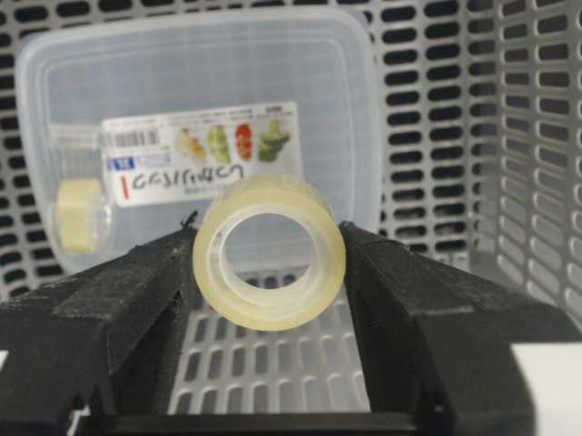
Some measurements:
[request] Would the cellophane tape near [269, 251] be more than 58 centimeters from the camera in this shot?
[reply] no
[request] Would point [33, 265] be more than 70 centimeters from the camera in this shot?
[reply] no
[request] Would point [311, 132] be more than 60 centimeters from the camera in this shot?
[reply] no
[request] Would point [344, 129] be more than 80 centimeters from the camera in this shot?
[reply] no
